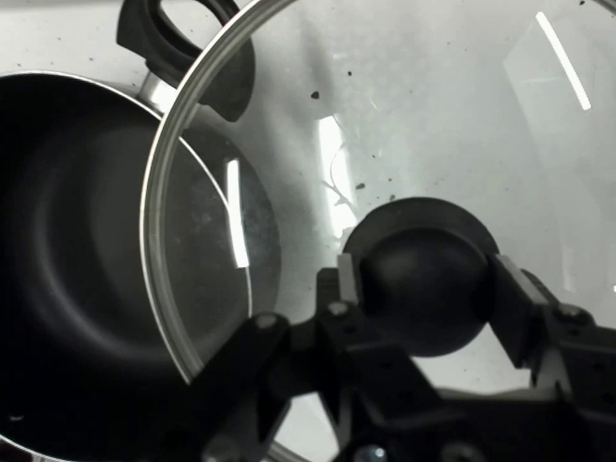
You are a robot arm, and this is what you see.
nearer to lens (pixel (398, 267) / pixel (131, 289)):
pixel (398, 267)
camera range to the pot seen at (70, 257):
41.0 cm
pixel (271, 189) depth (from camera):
36.4 cm
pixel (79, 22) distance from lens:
37.3 cm
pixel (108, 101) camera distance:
34.4 cm
